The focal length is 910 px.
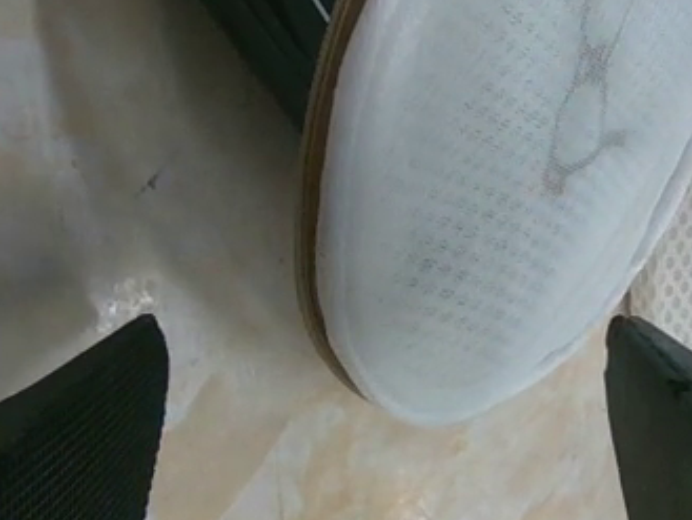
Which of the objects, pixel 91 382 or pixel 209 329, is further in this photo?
pixel 209 329

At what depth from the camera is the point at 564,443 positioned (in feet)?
0.88

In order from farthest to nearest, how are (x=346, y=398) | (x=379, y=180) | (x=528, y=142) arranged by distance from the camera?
(x=346, y=398) > (x=528, y=142) > (x=379, y=180)

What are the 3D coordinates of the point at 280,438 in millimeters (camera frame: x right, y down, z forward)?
(-14, 38, 195)

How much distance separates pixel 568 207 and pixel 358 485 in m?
0.08

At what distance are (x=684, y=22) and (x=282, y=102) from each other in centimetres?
10.3

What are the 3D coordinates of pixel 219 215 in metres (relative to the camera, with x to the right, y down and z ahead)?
(-0.024, -0.008, 0.173)

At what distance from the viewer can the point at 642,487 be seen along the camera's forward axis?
12.6 cm

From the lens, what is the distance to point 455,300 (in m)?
0.18

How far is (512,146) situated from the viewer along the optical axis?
0.562 ft

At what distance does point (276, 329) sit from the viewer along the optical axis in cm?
18.8

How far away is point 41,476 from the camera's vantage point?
97 millimetres

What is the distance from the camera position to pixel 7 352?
15.1cm

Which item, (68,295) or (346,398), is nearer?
(68,295)

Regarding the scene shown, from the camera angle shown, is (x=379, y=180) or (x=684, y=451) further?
(x=379, y=180)

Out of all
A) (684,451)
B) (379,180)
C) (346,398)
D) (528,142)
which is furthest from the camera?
(346,398)

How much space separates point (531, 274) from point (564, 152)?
0.03 m

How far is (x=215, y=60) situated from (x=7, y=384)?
6.6cm

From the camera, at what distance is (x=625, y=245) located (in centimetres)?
22.6

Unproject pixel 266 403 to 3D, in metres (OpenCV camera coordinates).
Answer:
(-0.016, 0.029, 0.190)

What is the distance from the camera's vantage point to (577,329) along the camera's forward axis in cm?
22.6

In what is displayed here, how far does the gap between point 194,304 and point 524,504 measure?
13.4cm

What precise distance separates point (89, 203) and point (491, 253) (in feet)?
0.26
